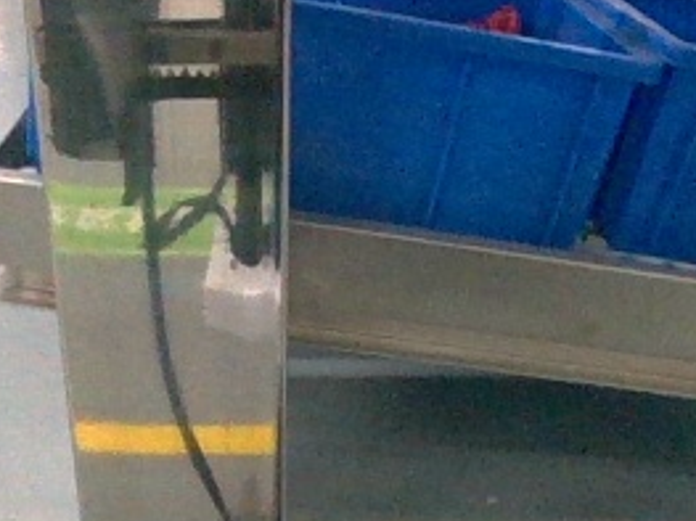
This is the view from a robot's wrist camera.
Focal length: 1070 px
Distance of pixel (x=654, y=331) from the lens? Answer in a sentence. That's 893 mm.
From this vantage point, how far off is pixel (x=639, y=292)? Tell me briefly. Roughly 875 mm from the viewpoint.
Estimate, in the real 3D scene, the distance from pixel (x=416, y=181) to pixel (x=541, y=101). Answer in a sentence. That's roughly 110 mm.
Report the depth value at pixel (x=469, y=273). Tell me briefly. About 855 mm from the camera.
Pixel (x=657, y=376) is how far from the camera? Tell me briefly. Around 909 mm.
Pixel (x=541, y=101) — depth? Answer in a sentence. It's about 842 mm away.
